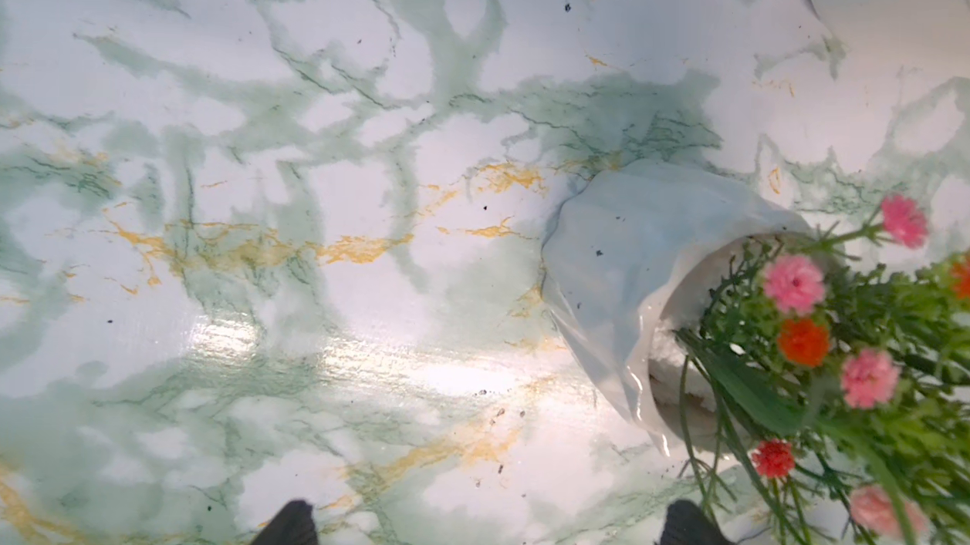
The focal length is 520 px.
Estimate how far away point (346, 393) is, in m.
0.226
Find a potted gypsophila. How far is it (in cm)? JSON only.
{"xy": [889, 409], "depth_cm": 9.8}
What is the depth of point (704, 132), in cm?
23.1
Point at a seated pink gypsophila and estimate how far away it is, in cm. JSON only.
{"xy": [791, 277], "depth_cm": 9.1}
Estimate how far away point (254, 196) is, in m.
0.197
